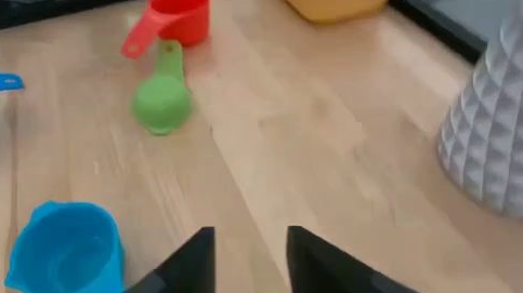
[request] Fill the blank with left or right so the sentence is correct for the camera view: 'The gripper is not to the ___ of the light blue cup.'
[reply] left
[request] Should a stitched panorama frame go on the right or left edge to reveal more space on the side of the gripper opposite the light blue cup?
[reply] right
